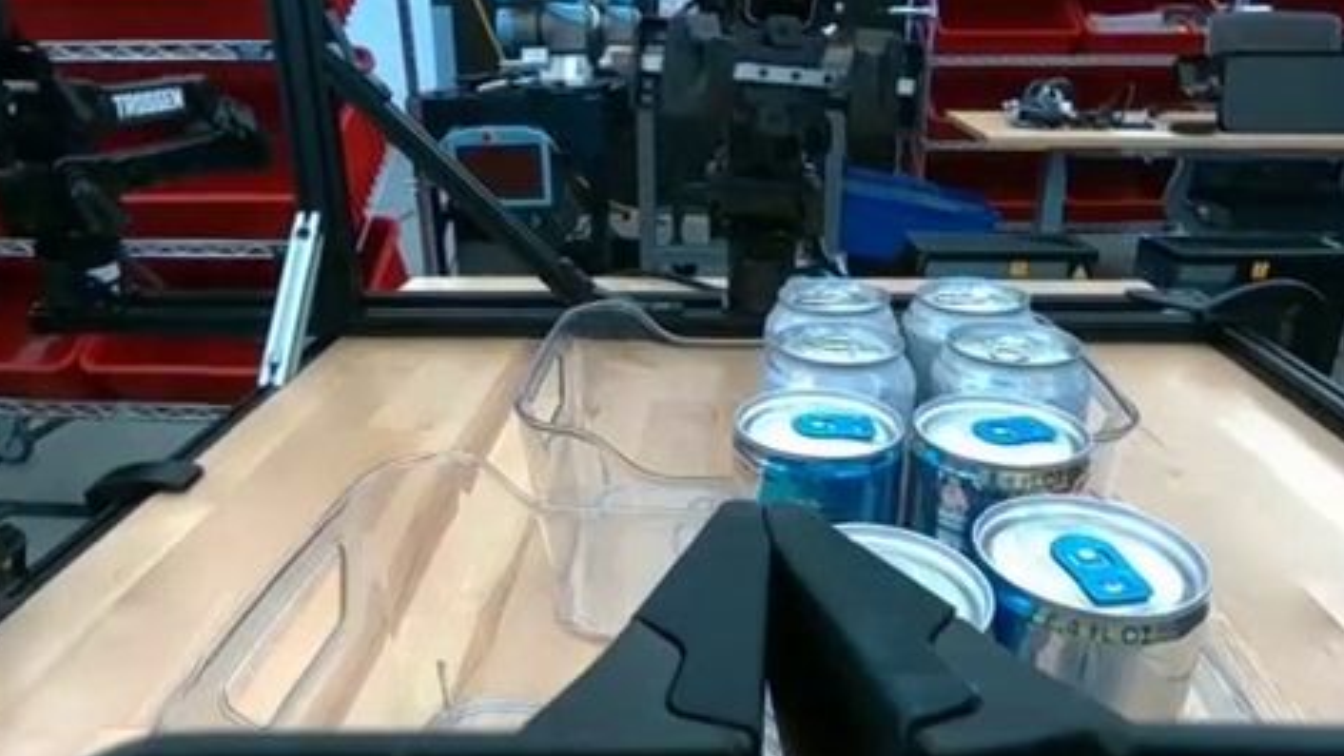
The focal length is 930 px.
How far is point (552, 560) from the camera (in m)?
0.46
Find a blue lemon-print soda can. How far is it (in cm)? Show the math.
Location: (820, 440)
Opposite edges: (738, 451), (904, 459)
Span in pixels = √((904 - 738)² + (459 - 451)²) = 166 px
Actual span ≈ 4.9 cm
Distance = focal length · actual span / span in pixels = 930 · 4.9 / 166 = 27.5 cm
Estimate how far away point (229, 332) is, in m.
0.82
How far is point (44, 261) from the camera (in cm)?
80.9
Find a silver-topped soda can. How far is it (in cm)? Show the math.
Location: (1017, 358)
Opposite edges: (939, 351), (1091, 375)
Span in pixels = √((1091 - 939)² + (375 - 351)²) = 154 px
Actual span ≈ 5.9 cm
Distance = focal length · actual span / span in pixels = 930 · 5.9 / 154 = 35.6 cm
